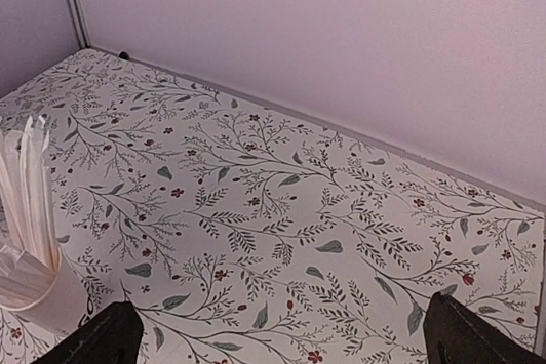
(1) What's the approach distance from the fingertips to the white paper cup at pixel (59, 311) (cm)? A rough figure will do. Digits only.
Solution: 10
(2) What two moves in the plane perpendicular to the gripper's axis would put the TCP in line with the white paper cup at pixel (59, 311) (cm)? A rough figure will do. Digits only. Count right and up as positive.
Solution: (-20, -16)
